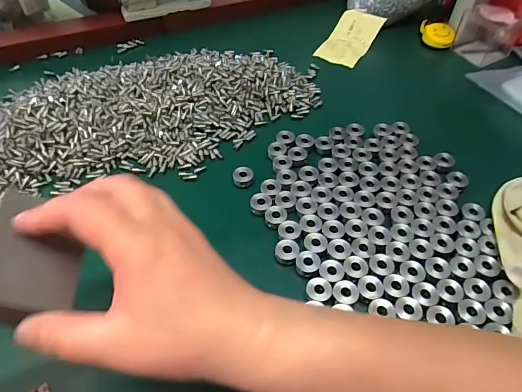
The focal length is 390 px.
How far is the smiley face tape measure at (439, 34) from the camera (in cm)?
56.0
